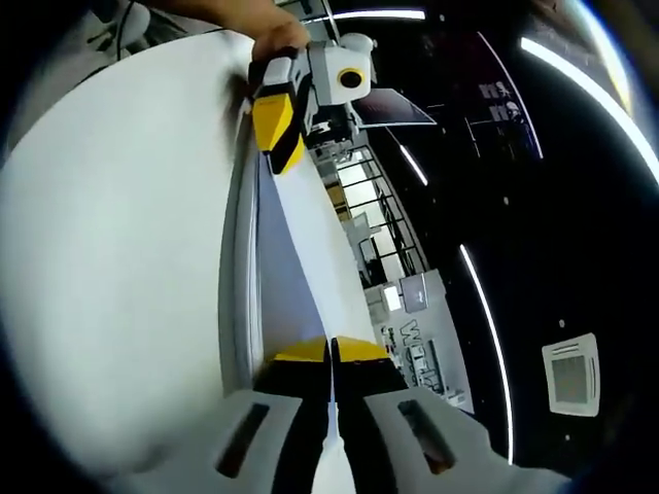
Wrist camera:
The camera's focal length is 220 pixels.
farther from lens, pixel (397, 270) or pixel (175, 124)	pixel (397, 270)
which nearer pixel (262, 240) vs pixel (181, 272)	pixel (181, 272)
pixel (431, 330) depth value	4.60 m
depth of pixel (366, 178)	5.75 m
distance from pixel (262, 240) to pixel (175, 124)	0.09 m
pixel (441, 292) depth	4.92 m
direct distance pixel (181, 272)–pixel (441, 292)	5.77 m
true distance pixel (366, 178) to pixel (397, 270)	2.62 m
